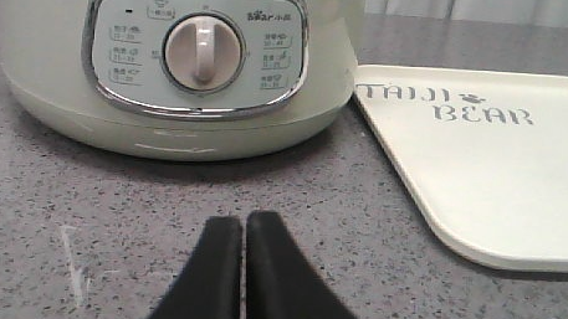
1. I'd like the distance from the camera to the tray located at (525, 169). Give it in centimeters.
Roughly 40.5cm.
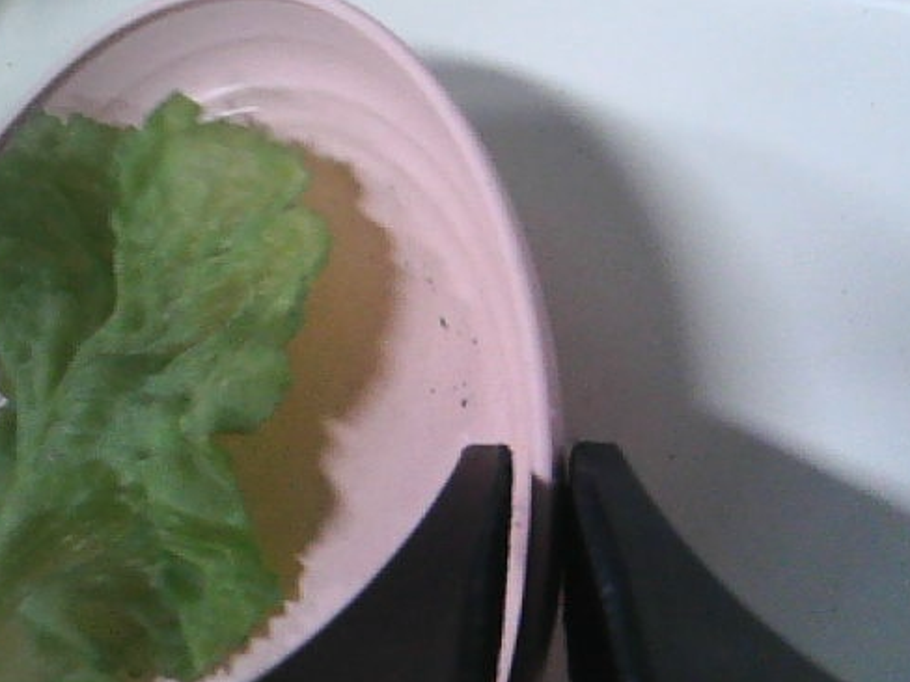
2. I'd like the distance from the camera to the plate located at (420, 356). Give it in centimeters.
Roughly 16.6cm.
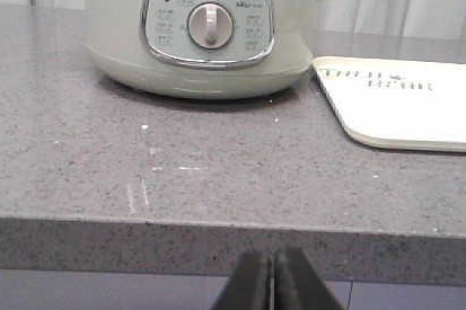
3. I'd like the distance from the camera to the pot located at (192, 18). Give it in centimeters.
Roughly 48.7cm.
